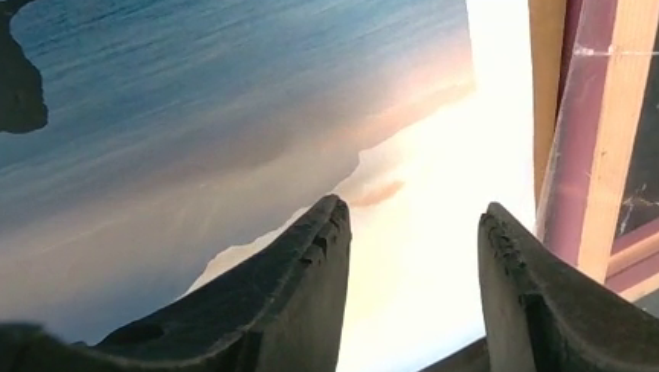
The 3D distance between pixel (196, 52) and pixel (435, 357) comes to 18.4 cm.
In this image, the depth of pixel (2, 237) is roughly 15.5 cm.
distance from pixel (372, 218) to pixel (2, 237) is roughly 9.3 cm
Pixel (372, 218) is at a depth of 19.5 cm.
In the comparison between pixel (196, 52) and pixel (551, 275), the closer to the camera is pixel (551, 275).
